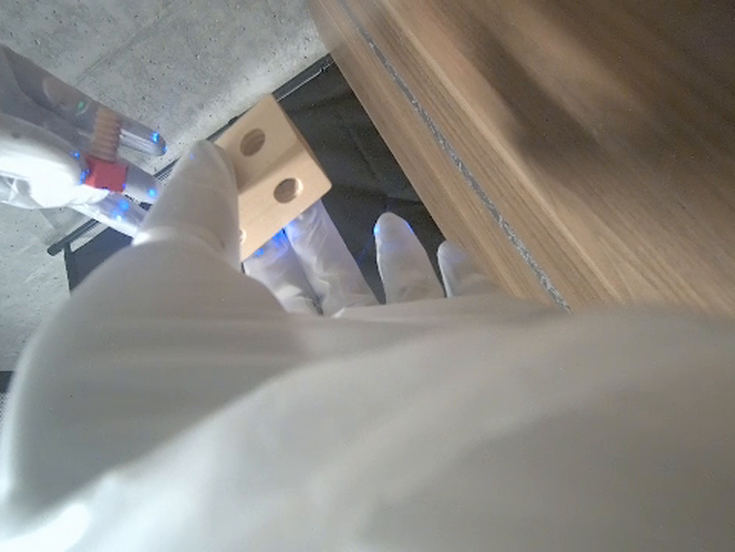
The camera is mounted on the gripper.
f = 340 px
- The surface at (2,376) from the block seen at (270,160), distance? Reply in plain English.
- Straight-line distance, the surface at (2,376) to the block seen at (270,160): 1.745 m.
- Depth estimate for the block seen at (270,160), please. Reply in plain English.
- The block seen at (270,160) is at a depth of 0.123 m.
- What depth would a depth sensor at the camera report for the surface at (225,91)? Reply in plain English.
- The surface at (225,91) appears at a camera distance of 0.795 m.
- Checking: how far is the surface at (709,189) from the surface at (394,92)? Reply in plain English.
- The segment joining the surface at (709,189) and the surface at (394,92) has a length of 0.362 m.
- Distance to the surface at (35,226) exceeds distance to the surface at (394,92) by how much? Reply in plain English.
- From the viewpoint, the surface at (35,226) is farther than the surface at (394,92) by approximately 0.394 m.
